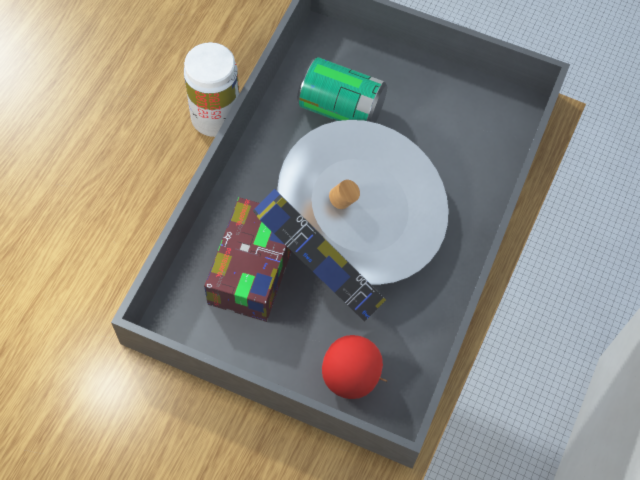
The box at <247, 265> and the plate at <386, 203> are 0.2 metres apart.
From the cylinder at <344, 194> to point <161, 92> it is 0.3 metres.
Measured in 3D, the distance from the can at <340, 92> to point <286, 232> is 0.3 metres.
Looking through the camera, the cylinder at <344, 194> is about 1.3 metres away.
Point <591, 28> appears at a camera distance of 2.6 metres.
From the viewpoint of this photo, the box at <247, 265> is 1.3 metres away.
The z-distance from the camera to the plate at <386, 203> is 1.4 metres.
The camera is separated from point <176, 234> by 1.3 metres.
